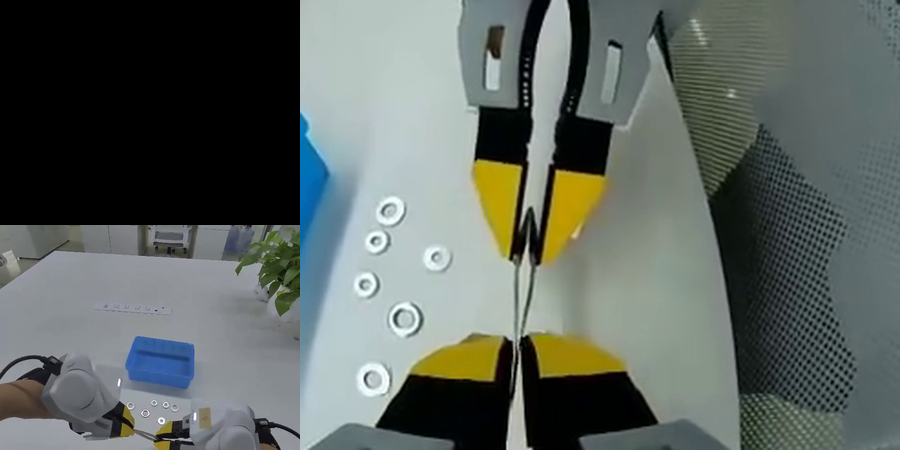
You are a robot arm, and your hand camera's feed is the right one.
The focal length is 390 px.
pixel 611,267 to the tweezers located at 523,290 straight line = 4.8 cm
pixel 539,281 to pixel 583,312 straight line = 2.8 cm
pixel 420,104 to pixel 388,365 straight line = 18.1 cm
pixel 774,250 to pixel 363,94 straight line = 32.6 cm
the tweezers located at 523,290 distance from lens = 19.7 cm
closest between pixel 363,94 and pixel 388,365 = pixel 388,365
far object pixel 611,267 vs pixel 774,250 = pixel 774,250
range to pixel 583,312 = 19.5 cm
